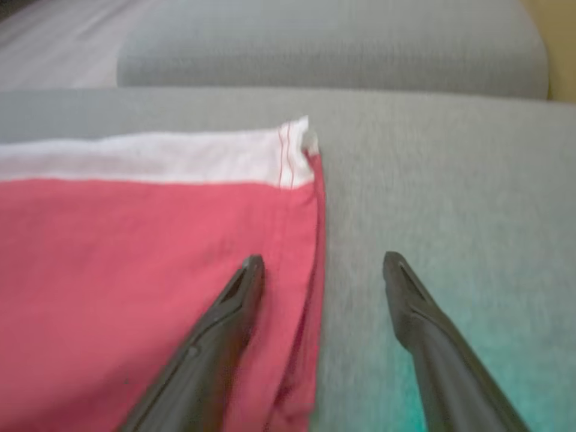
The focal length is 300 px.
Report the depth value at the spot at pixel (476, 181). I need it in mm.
Approx. 143 mm.

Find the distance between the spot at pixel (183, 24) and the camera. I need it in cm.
Approx. 43.0 cm.

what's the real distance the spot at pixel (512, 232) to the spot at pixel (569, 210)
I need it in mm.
Approx. 34 mm.

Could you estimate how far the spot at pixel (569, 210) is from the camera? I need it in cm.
Approx. 12.3 cm.

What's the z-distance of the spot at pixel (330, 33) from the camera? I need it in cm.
Approx. 35.6 cm.

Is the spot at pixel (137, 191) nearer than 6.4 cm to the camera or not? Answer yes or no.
No.

